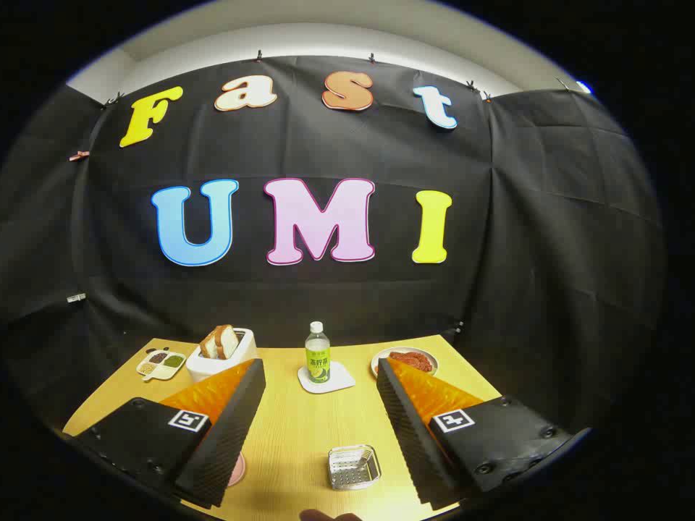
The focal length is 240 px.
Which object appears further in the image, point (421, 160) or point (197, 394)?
point (421, 160)

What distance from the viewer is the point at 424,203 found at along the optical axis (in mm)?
812

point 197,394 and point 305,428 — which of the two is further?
point 305,428

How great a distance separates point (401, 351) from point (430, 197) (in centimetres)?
62.3

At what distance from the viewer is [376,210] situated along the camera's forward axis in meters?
0.783

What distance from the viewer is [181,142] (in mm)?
605

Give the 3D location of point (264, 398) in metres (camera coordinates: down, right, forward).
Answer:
(0.405, -0.205, 0.483)

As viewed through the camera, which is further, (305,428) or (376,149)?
(376,149)

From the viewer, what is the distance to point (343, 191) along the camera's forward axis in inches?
29.43

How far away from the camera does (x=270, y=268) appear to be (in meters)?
0.755

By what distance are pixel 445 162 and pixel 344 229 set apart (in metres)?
0.519

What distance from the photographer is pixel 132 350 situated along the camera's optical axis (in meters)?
0.674

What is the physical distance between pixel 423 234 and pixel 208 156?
0.829 metres

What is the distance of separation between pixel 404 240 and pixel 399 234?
29mm

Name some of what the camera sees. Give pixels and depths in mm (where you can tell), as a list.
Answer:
- white toaster (222, 367)
- white coaster (341, 378): 575 mm
- small divided dish (161, 362): 533 mm
- wooden table (292, 435): 360 mm
- wire cutlery holder (353, 466)
- clear bottle (317, 353)

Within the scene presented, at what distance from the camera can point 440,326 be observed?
0.925 meters

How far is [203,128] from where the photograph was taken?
61.4 cm

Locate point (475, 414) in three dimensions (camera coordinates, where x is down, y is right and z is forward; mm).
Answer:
(69, 53, 64)
